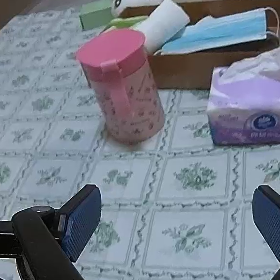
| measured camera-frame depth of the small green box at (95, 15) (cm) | 85.7 |
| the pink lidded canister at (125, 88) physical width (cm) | 8.3 |
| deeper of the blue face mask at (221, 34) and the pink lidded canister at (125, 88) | blue face mask |
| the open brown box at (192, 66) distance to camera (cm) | 54.9 |
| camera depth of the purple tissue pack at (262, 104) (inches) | 16.5 |
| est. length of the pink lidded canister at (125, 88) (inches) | 6.4 |
